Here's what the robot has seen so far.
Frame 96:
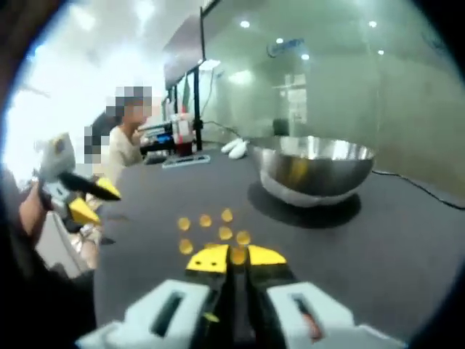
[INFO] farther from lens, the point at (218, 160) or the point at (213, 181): The point at (218, 160)
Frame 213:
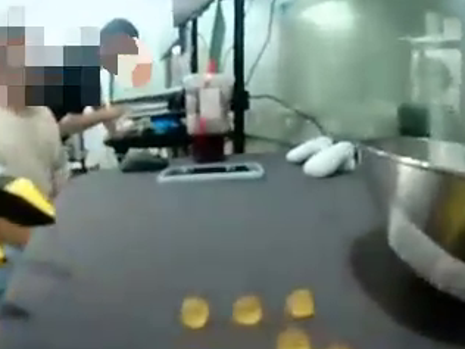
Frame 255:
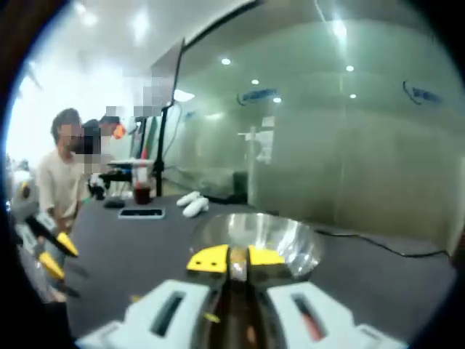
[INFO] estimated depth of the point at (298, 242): 215 millimetres
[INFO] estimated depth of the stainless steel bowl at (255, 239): 256 millimetres
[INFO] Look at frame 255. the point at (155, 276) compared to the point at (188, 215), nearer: The point at (155, 276)
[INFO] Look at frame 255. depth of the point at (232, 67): 784 millimetres
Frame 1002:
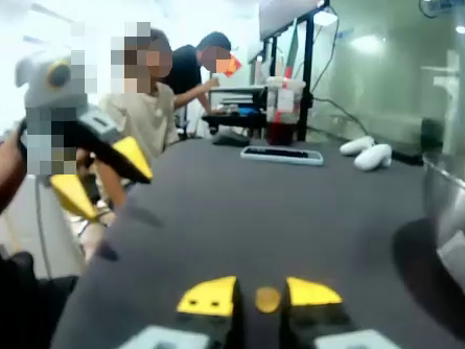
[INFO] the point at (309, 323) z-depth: 63 millimetres
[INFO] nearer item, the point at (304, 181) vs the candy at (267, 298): The candy at (267, 298)
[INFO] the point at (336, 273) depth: 138 millimetres
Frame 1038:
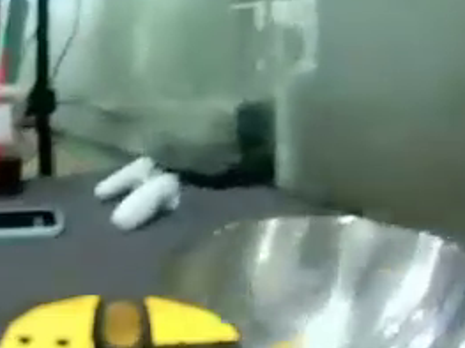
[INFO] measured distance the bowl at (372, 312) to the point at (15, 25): 805 millimetres
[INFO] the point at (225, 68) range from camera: 764 millimetres
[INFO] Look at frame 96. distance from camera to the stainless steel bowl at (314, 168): 134 millimetres
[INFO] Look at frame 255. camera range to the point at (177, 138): 1231 millimetres
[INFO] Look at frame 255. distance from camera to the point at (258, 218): 293 millimetres
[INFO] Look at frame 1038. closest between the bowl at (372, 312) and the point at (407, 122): The bowl at (372, 312)
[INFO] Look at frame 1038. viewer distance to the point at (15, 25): 646 millimetres
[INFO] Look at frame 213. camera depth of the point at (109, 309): 167 millimetres
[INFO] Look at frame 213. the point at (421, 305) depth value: 152 millimetres
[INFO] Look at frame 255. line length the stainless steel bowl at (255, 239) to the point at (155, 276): 195 millimetres
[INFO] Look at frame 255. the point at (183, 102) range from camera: 1169 millimetres
